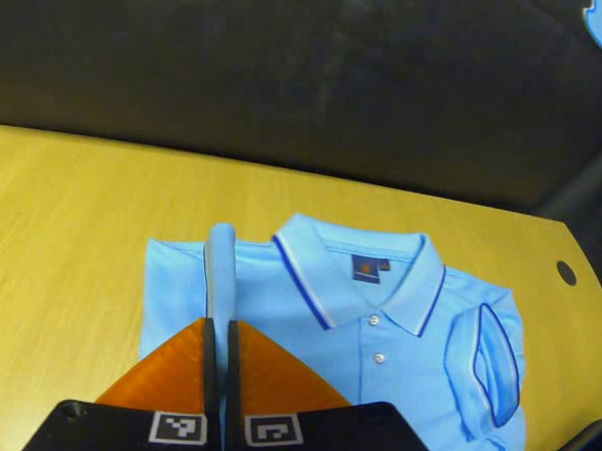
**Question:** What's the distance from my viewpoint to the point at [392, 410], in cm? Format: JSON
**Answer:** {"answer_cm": 7.6}

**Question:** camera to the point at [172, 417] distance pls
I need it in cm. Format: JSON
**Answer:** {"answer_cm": 6.7}

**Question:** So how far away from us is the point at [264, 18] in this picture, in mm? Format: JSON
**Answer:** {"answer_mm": 218}

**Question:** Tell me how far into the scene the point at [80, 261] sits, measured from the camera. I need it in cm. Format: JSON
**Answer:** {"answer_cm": 20.0}

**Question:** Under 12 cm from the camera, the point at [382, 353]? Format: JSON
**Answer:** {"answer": false}

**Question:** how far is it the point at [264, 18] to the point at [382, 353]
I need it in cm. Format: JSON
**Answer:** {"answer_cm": 31.0}

